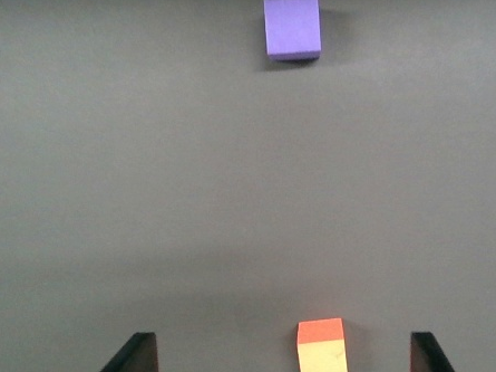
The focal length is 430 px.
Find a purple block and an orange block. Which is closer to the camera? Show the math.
Purple block: at (293, 28), depth ~ 48.2 cm
Orange block: at (323, 353), depth ~ 54.9 cm
Comparison: 48.2 < 54.9
Closer to the camera: purple block
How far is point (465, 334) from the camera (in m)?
0.603
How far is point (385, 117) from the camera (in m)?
0.554
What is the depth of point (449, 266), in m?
0.586
